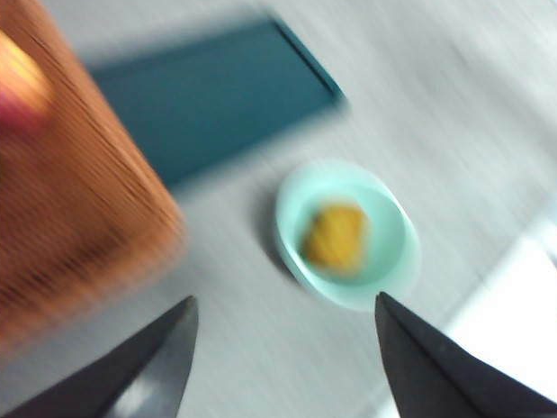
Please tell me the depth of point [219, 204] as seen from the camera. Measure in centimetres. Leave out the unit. 37
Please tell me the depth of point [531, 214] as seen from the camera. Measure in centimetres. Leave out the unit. 49
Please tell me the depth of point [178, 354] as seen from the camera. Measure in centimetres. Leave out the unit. 10
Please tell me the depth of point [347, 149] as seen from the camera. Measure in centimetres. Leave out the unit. 44
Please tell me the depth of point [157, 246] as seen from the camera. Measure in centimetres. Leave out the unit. 27
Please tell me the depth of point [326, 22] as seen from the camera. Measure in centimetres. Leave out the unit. 52
